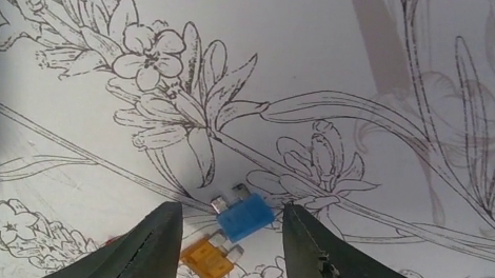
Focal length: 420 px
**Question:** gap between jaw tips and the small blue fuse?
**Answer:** Roughly 0.8 centimeters

